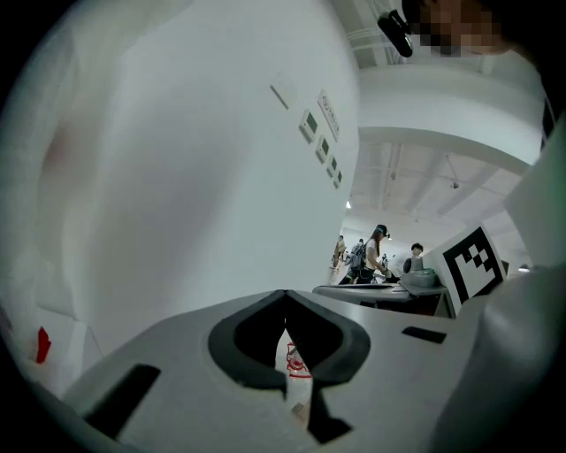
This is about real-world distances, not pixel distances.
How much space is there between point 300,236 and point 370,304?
0.434m

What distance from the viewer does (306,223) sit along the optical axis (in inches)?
21.29

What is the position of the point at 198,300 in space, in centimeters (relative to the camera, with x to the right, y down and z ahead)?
(-18.4, 16.7, 24.6)

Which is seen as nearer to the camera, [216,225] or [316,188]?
[216,225]

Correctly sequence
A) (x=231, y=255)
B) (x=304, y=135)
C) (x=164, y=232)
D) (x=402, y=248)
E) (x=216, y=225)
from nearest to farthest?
(x=164, y=232) < (x=216, y=225) < (x=231, y=255) < (x=304, y=135) < (x=402, y=248)

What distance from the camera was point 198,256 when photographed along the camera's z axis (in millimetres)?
233

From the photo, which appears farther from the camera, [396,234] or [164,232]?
[396,234]

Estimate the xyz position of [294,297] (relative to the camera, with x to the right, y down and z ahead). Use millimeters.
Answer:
(10, 53, 91)

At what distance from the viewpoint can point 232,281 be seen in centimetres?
31.2

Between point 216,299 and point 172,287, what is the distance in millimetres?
115

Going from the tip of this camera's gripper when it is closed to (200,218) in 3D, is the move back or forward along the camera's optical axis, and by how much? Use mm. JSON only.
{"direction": "forward", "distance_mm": 113}

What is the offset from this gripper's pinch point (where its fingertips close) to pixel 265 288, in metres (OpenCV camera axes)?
(-0.063, 0.165, 0.321)

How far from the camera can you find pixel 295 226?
48.3cm

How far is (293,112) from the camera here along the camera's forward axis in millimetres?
330

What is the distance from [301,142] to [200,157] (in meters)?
0.323

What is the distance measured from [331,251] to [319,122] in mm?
821

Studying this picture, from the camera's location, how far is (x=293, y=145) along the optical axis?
37.0cm

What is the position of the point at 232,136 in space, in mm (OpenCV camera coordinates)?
(-97, -175, 227)

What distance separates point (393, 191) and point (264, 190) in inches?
194.16

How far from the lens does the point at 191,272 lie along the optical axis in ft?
0.743

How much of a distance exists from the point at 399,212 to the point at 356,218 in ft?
6.040

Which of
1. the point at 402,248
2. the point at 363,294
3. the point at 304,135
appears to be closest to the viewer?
the point at 363,294

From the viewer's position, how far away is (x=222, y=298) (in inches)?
11.67

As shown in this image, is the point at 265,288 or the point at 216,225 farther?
the point at 265,288

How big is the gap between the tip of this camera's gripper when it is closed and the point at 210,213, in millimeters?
206

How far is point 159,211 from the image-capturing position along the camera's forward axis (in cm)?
16.6

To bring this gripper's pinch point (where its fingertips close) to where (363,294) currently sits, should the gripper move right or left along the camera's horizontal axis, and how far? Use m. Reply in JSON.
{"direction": "right", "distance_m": 0.067}
